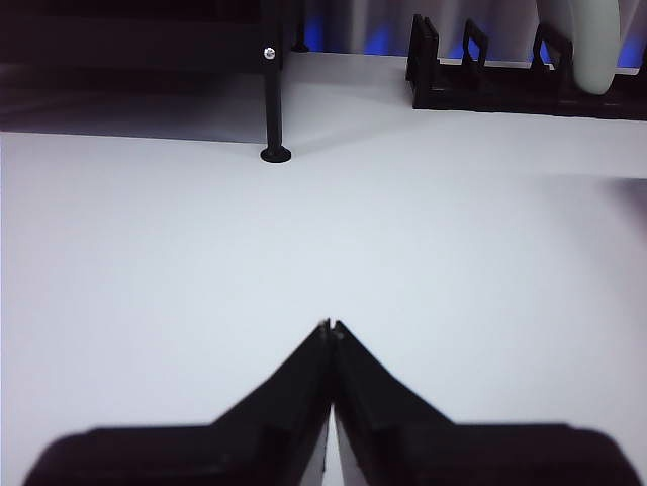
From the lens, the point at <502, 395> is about 0.237 m away.
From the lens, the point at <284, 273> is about 0.304 m away.
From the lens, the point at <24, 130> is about 0.457 m away.
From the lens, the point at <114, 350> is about 0.250 m away.
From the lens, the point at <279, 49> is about 0.368 m away.
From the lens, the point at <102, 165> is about 0.408 m away.
